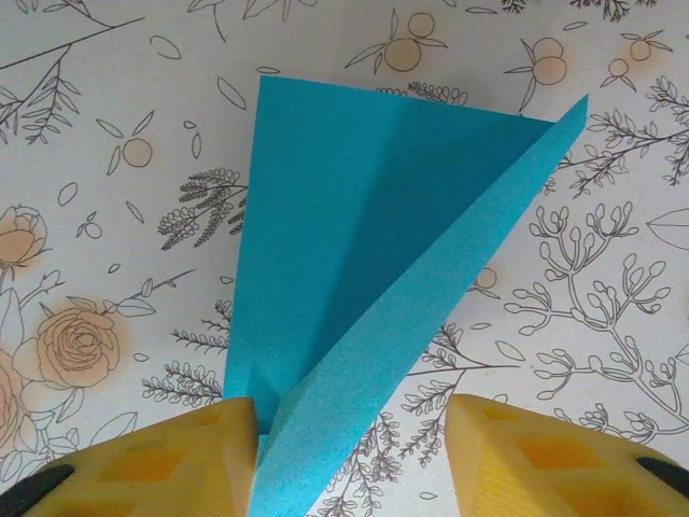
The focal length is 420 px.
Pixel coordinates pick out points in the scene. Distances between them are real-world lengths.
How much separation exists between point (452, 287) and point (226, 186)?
0.08 metres

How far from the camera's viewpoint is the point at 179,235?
13.4 centimetres

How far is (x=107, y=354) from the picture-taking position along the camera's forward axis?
13.5cm

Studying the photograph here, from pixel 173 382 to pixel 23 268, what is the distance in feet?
0.20

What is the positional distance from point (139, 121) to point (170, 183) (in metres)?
0.02

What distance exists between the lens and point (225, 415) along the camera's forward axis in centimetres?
8.1

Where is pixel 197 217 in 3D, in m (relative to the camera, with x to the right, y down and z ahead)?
(-0.048, -0.013, 0.134)

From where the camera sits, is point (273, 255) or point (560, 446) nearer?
point (560, 446)

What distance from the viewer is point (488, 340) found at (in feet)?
0.46

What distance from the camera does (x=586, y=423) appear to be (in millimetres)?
141

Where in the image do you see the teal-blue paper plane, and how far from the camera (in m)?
[355,248], 0.125 m

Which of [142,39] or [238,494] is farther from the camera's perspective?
[142,39]

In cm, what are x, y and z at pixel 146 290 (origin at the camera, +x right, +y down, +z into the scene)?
(-6.4, 1.0, 13.4)

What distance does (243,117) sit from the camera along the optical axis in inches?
5.22

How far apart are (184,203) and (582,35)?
139mm

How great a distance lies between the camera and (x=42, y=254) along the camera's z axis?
133 mm

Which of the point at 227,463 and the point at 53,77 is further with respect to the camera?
the point at 53,77

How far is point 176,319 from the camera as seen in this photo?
0.14m
